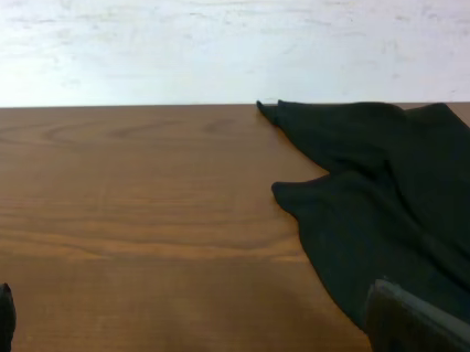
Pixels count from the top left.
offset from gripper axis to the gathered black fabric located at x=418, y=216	right by 22 cm / down by 10 cm
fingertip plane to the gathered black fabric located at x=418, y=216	22 cm
